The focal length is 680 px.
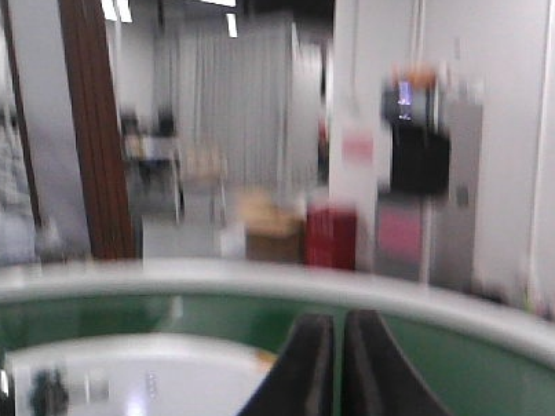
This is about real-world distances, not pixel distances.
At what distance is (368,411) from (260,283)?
158.6 centimetres

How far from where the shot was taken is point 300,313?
5.019 ft

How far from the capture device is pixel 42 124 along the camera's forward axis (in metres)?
2.280

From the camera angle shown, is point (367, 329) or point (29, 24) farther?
point (29, 24)

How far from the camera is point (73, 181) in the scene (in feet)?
7.037

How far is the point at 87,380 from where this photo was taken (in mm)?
1152

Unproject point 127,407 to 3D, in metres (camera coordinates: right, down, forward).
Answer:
(-0.245, 0.329, 1.167)

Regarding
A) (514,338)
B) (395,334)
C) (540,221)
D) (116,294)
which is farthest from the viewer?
(540,221)

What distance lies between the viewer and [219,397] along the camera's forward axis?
112.7 centimetres

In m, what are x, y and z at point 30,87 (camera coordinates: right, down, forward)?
(-0.797, -0.394, 2.304)

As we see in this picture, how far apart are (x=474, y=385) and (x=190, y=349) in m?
0.484

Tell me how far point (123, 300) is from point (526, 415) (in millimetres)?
945

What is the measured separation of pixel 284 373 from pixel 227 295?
61.90 inches

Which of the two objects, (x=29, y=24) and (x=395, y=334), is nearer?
(x=395, y=334)

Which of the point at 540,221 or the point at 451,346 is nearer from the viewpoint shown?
the point at 451,346

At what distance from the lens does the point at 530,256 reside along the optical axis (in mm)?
3627

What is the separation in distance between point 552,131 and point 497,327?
2.438 meters

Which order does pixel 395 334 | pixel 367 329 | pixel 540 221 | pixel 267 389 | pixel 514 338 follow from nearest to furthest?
1. pixel 267 389
2. pixel 367 329
3. pixel 514 338
4. pixel 395 334
5. pixel 540 221

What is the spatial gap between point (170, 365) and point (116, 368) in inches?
3.45

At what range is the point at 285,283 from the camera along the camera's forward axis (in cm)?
168.0

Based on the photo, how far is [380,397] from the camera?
0.337 feet

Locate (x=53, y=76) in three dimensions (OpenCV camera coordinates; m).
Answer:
(-0.672, -0.398, 2.125)

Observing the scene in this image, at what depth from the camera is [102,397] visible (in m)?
1.159
